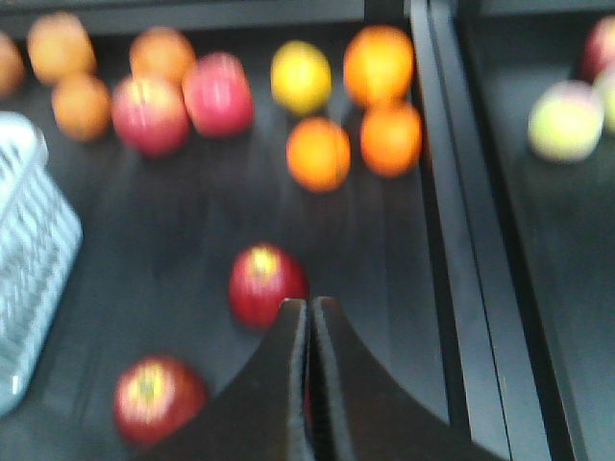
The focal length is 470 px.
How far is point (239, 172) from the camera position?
608 mm

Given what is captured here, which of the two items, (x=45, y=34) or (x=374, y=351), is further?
(x=45, y=34)

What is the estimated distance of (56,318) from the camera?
497 millimetres

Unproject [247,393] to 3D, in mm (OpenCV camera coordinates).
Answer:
(-10, 28, 75)

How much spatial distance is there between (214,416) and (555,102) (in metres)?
0.577

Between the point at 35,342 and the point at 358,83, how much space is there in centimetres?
46.4

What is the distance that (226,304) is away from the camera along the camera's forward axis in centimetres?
49.2

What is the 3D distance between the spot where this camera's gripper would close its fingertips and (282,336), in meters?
0.027

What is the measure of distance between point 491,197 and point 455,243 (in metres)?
0.068

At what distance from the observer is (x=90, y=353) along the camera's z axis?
1.542 ft

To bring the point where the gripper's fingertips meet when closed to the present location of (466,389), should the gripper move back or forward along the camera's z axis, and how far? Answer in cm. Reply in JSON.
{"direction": "forward", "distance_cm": 23.6}

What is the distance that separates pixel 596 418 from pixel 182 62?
62.4 centimetres

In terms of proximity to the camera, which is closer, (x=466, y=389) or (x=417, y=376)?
(x=466, y=389)

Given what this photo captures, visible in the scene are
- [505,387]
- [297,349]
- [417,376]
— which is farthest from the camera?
[417,376]

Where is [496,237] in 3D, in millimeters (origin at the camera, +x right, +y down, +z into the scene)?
(169, 20, 435)

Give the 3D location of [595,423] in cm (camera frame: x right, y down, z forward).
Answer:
(23.1, 16.9, 39.1)

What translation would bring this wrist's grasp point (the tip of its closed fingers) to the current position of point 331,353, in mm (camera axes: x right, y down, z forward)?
(4, -4, -31)

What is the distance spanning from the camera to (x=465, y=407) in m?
0.355

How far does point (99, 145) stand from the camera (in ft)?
2.189

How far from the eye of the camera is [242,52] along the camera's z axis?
77.3 cm

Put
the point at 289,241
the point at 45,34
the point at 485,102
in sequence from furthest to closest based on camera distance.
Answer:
the point at 45,34
the point at 485,102
the point at 289,241

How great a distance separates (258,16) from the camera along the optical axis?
74.5cm

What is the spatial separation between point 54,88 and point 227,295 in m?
0.507

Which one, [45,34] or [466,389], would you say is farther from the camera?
[45,34]

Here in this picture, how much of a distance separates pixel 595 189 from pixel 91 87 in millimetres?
643

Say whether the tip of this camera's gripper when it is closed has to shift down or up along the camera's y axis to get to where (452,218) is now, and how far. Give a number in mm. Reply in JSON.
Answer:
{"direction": "up", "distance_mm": 27}

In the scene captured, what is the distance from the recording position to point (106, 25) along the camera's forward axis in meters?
0.765
